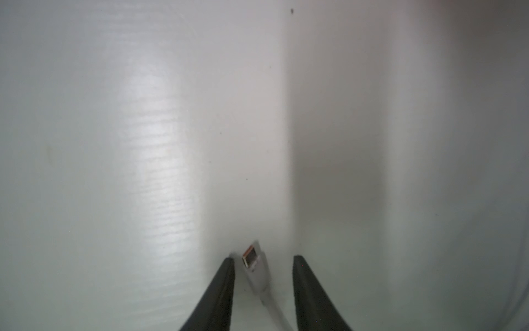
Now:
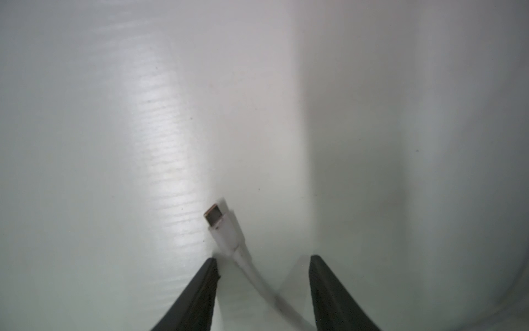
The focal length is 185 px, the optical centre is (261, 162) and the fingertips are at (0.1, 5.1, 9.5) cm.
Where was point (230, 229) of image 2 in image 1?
[262, 270]
